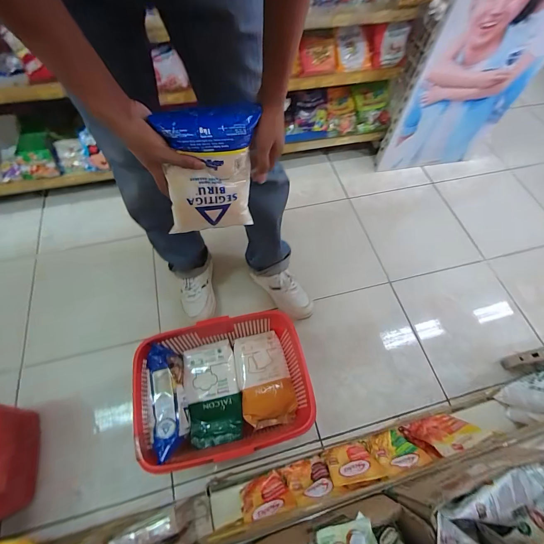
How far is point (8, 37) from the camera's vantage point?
705 millimetres

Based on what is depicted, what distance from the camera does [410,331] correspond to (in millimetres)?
926

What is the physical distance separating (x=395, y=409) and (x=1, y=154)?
1506 millimetres

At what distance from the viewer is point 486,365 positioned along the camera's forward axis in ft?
2.913

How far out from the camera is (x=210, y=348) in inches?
29.75

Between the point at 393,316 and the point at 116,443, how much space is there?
90.6 cm

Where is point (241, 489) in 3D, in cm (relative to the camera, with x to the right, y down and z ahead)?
(-6.6, 46.2, 60.4)

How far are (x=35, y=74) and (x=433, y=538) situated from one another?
1.240m

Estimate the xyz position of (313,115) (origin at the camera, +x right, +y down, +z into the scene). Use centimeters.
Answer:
(15.7, -59.4, 108.2)

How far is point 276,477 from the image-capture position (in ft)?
1.937

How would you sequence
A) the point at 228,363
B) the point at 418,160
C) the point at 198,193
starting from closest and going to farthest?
the point at 198,193, the point at 228,363, the point at 418,160

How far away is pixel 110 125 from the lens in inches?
15.01

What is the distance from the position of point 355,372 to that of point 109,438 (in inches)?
28.64

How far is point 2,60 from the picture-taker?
31.18 inches

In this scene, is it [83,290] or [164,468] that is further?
[83,290]

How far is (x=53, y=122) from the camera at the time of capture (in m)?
1.014

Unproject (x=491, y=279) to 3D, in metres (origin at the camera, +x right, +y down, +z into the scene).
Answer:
(0.783, 0.026, 1.016)

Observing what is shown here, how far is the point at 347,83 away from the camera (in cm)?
102.5

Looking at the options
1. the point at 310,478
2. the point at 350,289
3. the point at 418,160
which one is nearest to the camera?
the point at 310,478

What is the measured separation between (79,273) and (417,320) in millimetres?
1239

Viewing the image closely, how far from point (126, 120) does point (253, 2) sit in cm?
26.0

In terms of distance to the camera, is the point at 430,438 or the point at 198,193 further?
the point at 430,438

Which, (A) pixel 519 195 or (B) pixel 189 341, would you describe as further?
(A) pixel 519 195
